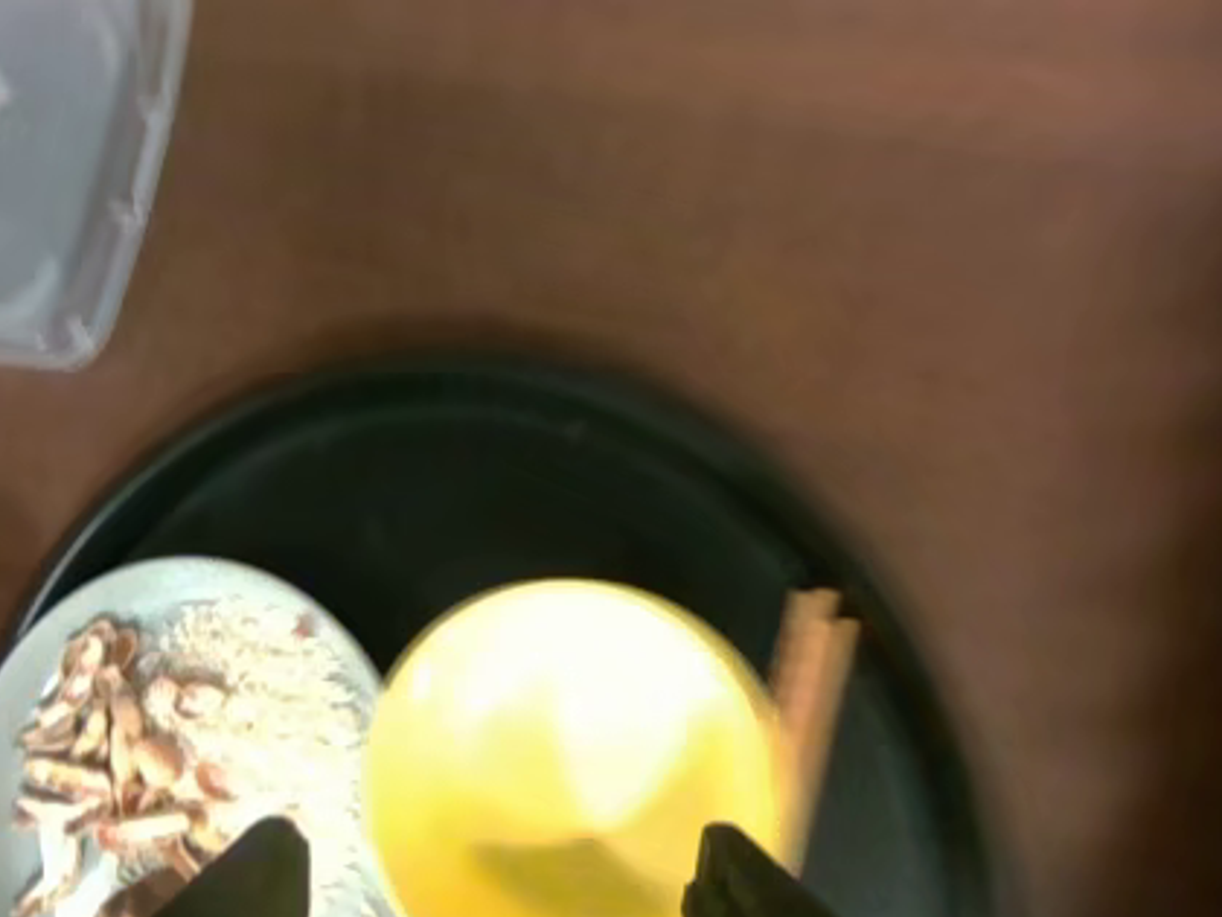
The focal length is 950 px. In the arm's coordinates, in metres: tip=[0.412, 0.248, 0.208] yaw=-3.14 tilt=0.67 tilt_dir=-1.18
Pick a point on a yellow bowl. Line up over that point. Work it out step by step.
Yellow bowl: at (545, 772)
Going straight down, the gripper lands at: (683, 755)
Error right in the image ≈ -0.046 m
Error up in the image ≈ -0.007 m
Image right, in the arm's axes = (cos(yaw), sin(yaw)) = (cos(-3.14), sin(-3.14)) = (-1.000, -0.002)
Image up, in the arm's axes = (-sin(yaw), cos(yaw)) = (0.002, -1.000)
Move = error right × image right + error up × image up = -0.046 × (-1.000, -0.002) + (-0.007) × (0.002, -1.000) = (0.046, 0.007) m
Goal = tip + move = (0.412, 0.248) + (0.046, 0.007) = (0.458, 0.255) m
Length of the move = √(0.046² + 0.007²) = 0.047 m
Lined up before the move (within 0.02 m)? 0.047 ≥ 0.02, so no
